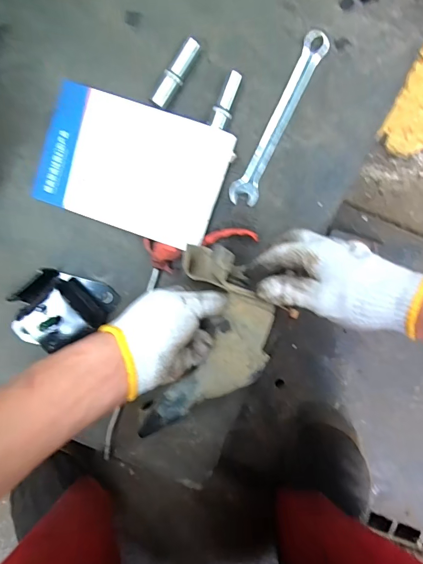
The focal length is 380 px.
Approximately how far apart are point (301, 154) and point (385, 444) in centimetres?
39.5

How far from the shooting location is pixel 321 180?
0.46m

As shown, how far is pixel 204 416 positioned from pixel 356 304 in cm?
24.8

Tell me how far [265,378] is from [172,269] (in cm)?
19.0

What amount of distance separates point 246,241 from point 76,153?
226 millimetres

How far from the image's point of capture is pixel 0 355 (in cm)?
46.5

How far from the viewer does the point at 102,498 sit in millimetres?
436

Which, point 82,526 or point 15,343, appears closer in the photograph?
point 82,526

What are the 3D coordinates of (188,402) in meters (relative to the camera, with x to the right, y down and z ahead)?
(-0.024, 0.127, 0.398)

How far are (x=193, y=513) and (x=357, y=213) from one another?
45.0cm

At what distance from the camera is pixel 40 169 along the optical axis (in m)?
0.45

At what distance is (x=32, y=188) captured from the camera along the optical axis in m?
0.45

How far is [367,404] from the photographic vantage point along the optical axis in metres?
0.51

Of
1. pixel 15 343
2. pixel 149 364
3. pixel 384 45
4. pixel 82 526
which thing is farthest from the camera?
pixel 15 343

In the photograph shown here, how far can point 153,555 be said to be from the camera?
0.50 m

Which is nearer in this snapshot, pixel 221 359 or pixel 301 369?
pixel 221 359

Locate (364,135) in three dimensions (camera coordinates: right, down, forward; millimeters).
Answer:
(178, -170, 443)

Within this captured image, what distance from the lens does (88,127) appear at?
1.446 ft

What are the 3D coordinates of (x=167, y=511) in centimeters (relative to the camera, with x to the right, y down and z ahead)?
(-5.8, 30.4, 50.3)

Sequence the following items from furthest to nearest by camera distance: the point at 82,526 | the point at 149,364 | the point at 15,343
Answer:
the point at 15,343 > the point at 82,526 > the point at 149,364

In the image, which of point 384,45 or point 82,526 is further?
point 384,45

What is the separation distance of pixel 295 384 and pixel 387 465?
6.84 inches

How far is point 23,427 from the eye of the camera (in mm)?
283
